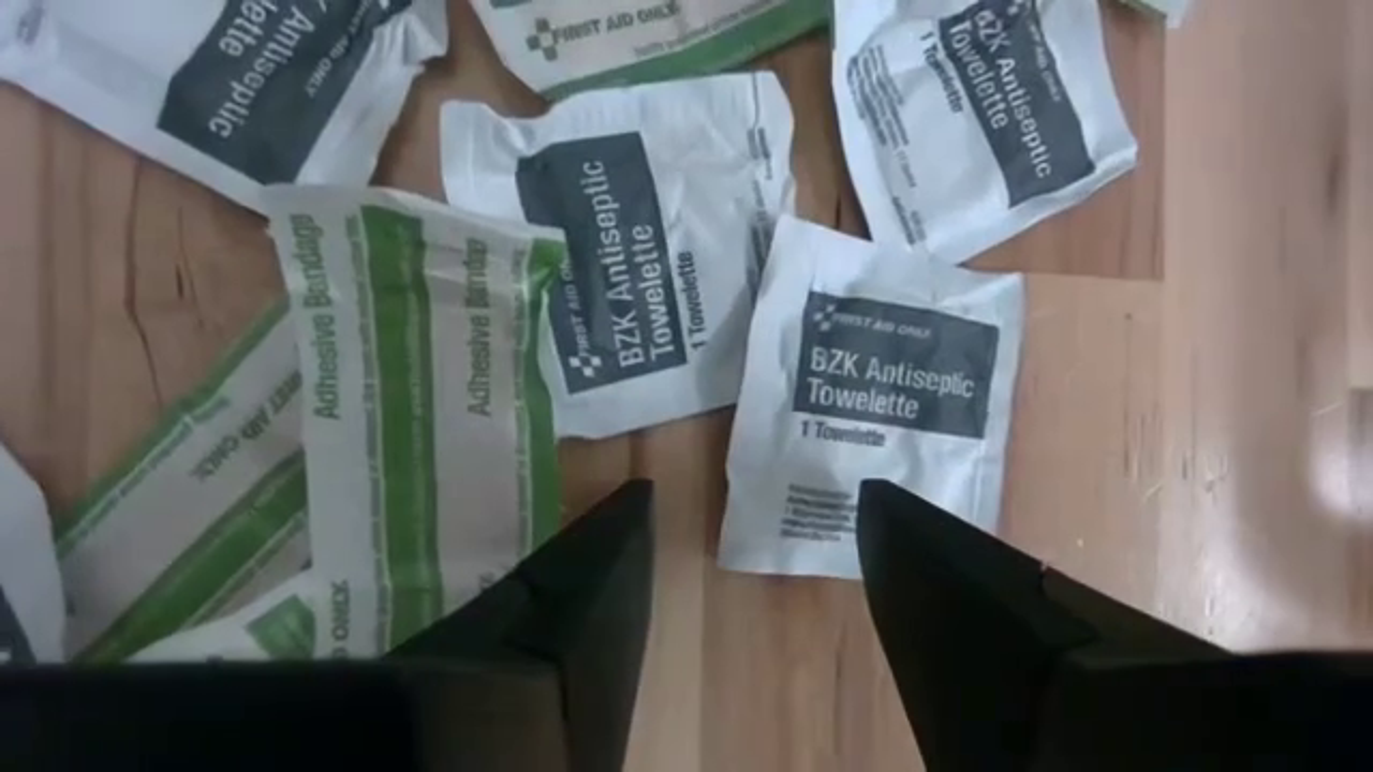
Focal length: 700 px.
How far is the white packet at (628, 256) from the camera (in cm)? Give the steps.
Real size: about 5.2 cm
Endpoints: (612, 91), (646, 426)
Apparent size = sqrt((646 - 612)^2 + (426 - 91)^2) = 337 px
Distance = focal length * real size / apparent size = 700 * 5.2 / 337 = 10.8 cm
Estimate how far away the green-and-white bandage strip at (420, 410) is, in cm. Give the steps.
Real size: about 3.4 cm
Endpoints: (302, 423), (548, 397)
Apparent size = sqrt((548 - 302)^2 + (423 - 397)^2) = 247 px
Distance = focal length * real size / apparent size = 700 * 3.4 / 247 = 9.6 cm
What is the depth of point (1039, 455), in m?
0.12
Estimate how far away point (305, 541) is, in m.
0.10
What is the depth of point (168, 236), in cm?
9.5
